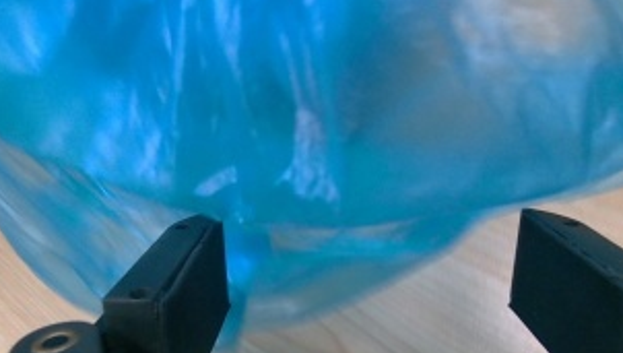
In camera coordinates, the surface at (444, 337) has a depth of 14.9cm.
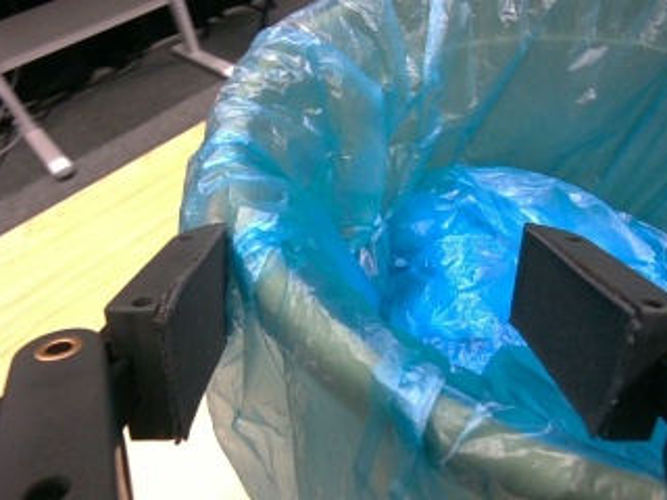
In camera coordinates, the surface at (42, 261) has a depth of 38.3cm.
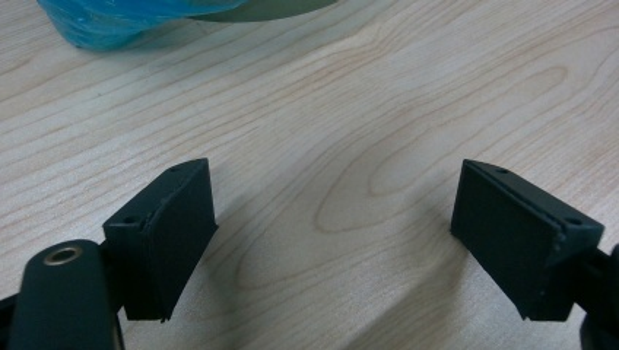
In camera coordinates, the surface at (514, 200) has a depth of 7.1cm.
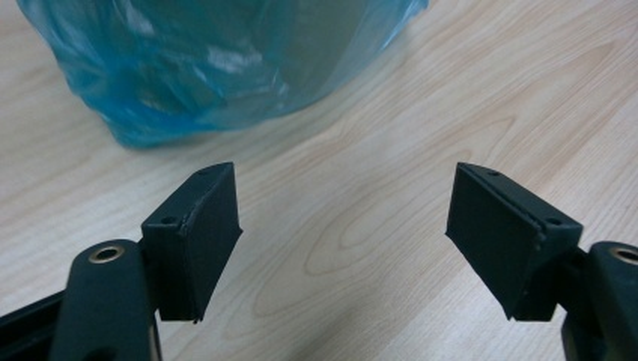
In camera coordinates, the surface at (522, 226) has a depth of 7.5cm.
